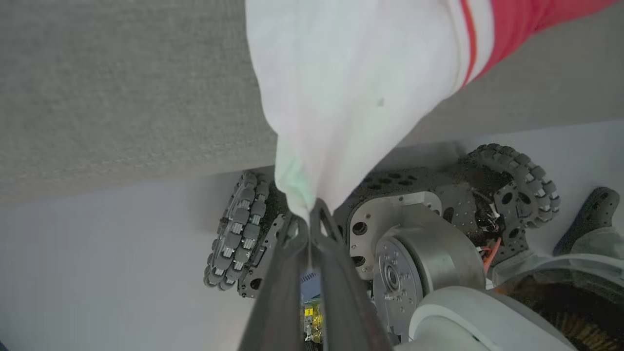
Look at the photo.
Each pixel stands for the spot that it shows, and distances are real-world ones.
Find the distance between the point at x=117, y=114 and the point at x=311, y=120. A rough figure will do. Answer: approx. 0.10 metres
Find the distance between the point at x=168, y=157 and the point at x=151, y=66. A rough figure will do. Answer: approx. 0.05 metres
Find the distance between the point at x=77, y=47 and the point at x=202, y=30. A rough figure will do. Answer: approx. 0.05 metres
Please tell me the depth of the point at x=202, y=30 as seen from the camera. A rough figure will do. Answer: approx. 0.10 metres
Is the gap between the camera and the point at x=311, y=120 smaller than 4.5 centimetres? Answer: no
